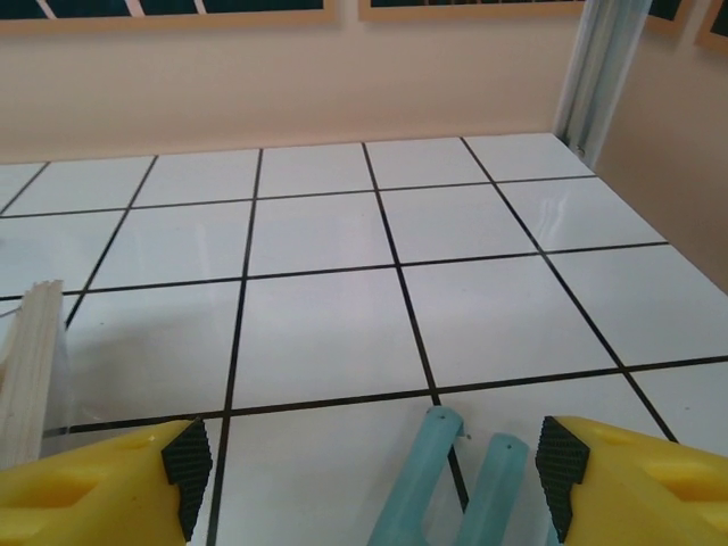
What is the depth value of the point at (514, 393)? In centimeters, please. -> 22.0 cm
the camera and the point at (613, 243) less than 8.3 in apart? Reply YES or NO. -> NO
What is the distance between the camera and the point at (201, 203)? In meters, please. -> 0.363 m
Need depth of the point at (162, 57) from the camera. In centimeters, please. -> 40.9 cm
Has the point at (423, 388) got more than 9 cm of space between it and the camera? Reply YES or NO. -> YES
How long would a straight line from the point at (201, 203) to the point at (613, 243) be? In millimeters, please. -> 313 mm
